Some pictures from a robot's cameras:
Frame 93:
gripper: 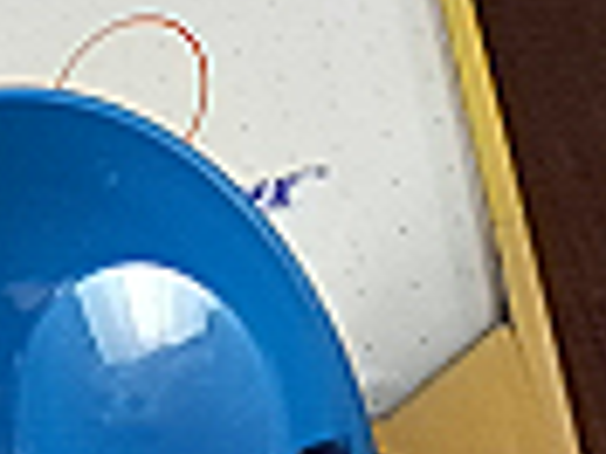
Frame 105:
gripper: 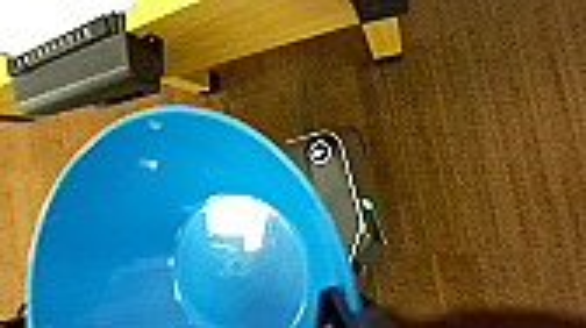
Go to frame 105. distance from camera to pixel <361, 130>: 1007 mm
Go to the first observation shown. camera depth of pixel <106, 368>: 200 mm
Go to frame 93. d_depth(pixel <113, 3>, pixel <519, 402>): 139 mm
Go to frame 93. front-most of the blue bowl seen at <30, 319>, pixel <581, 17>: the blue bowl seen at <30, 319>
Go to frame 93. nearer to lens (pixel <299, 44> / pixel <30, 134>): pixel <30, 134>
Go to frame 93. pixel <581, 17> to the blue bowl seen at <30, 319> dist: 1073 mm
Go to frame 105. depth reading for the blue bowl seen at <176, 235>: 217 mm
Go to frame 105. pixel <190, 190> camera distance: 205 mm
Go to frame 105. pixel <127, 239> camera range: 198 mm
